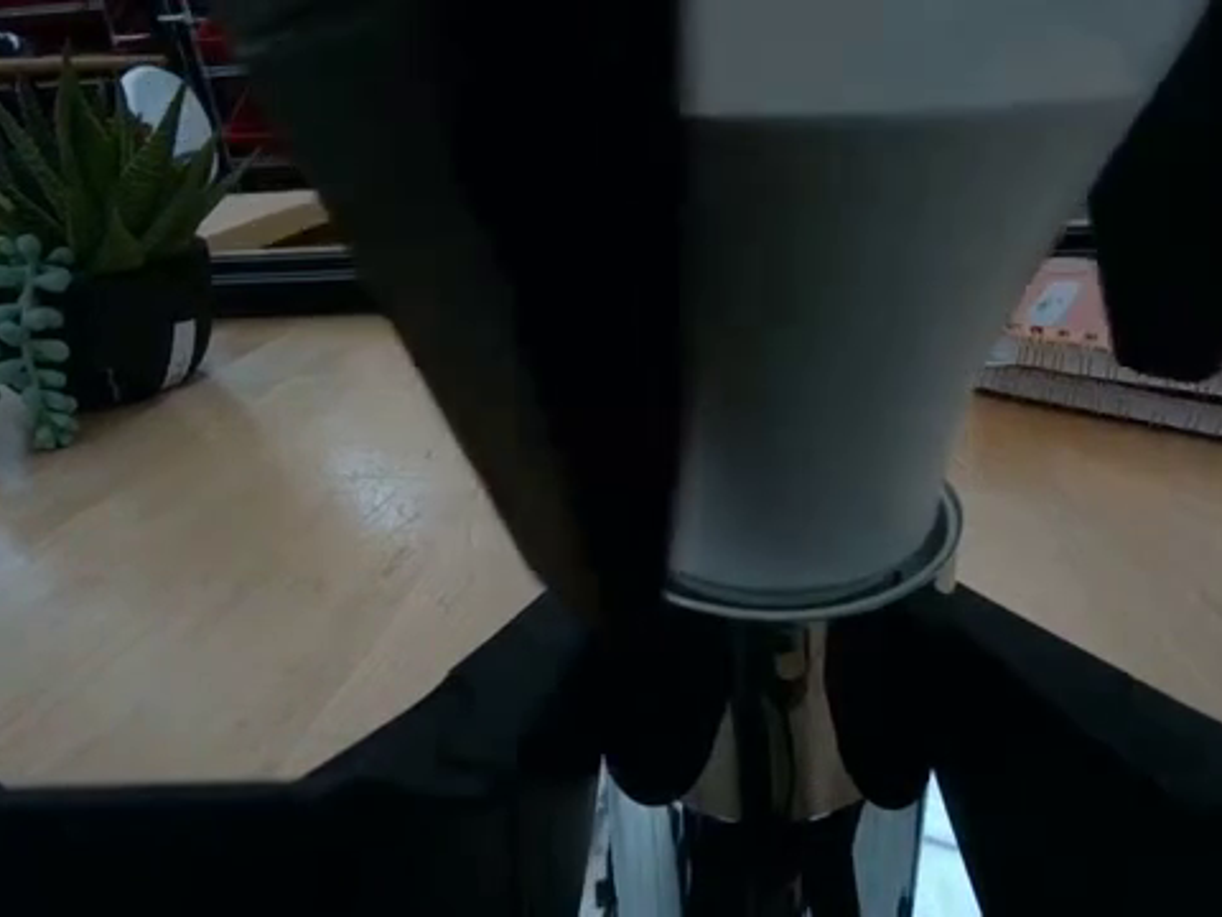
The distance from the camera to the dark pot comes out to 321 millimetres.
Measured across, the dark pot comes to 57 millimetres.
